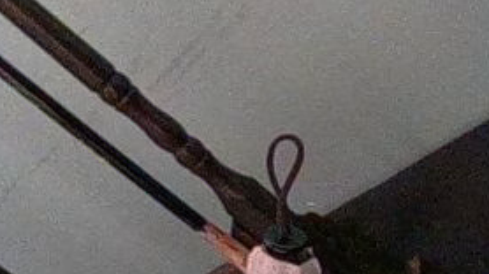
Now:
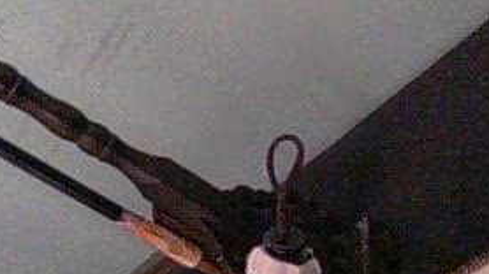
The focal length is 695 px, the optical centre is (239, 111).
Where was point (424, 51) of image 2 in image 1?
[483, 105]
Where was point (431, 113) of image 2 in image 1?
[486, 164]
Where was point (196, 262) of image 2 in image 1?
out of view
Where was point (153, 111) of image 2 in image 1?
[213, 131]
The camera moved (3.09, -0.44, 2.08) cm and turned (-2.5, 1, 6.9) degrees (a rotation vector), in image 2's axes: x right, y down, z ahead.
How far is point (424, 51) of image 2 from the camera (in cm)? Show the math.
Same point in image 1: (483, 105)
Lens distortion: small
With the camera's turn undone = (483, 105) rotated by (2.5, -1, -6.9) degrees = (466, 46)
Shift in x = 466 − 424 = 42 px
Pixels from centre = 466 − 239 = 227 px
Depth = (focal length × move right − pixels from centre × move ahead) / shift = (695 × 3.09 − 227 × 2.08) / 42 = (2147.55 − 472.16) / 42 = 1675.39 / 42 = 39.9 cm
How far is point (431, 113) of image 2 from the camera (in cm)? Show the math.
Same point in image 1: (486, 164)
Lens distortion: small
With the camera's turn undone = (486, 164) rotated by (2.5, -1, -6.9) degrees = (475, 104)
Shift in x = 475 − 431 = 44 px
Pixels from centre = 475 − 239 = 236 px
Depth = (focal length × move right − pixels from centre × move ahead) / shift = (695 × 3.09 − 236 × 2.08) / 44 = (2147.55 − 490.88) / 44 = 1656.67 / 44 = 37.7 cm
